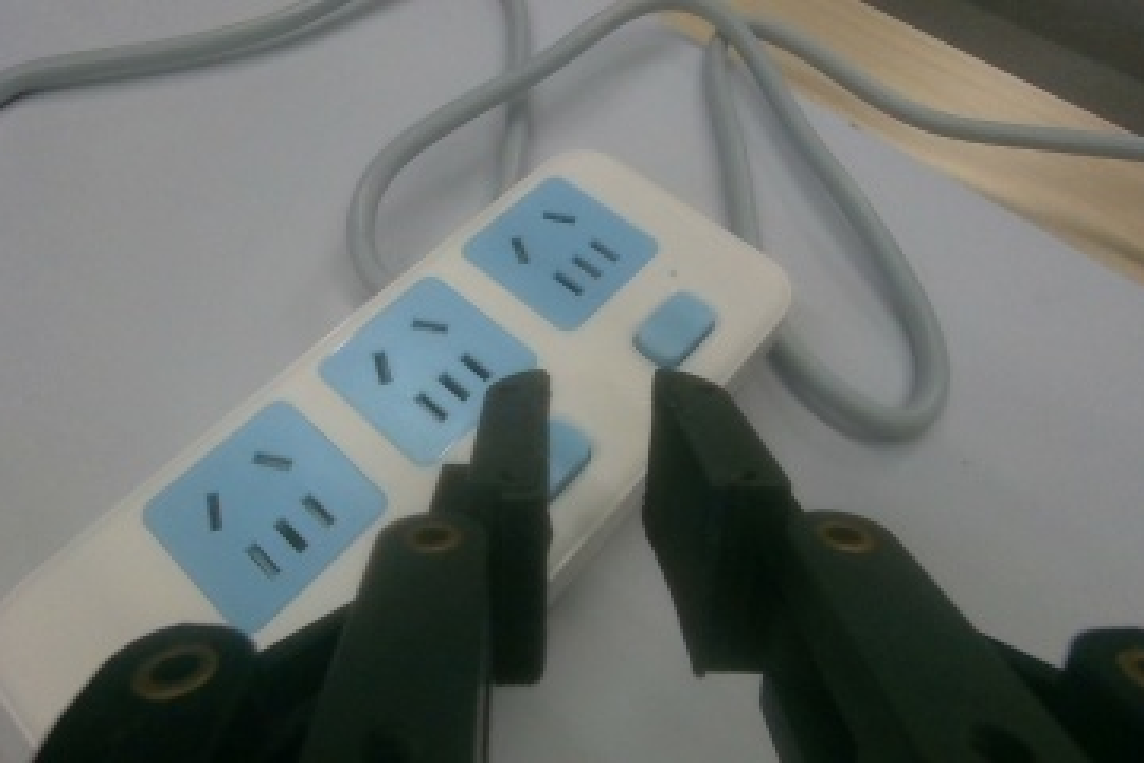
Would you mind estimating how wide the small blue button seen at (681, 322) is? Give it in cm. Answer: 1 centimeter
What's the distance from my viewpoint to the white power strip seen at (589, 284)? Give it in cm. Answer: 16 centimeters
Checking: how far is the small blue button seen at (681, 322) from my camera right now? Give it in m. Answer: 0.15 meters
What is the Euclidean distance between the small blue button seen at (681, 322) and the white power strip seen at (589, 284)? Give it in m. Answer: 0.02 meters
